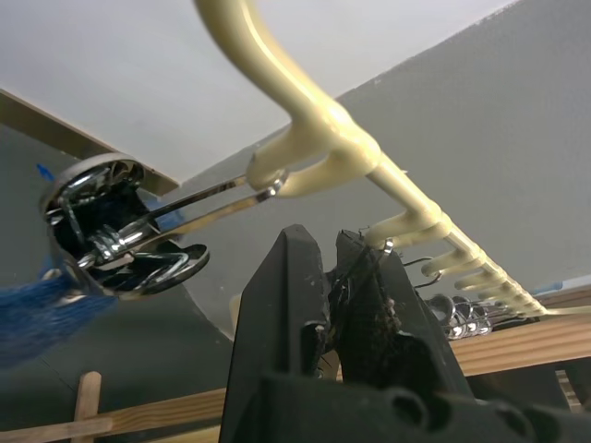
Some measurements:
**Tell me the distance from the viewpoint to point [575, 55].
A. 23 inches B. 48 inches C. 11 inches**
A. 23 inches

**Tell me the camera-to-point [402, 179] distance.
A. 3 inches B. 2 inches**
A. 3 inches

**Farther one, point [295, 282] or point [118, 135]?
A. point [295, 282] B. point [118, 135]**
B. point [118, 135]

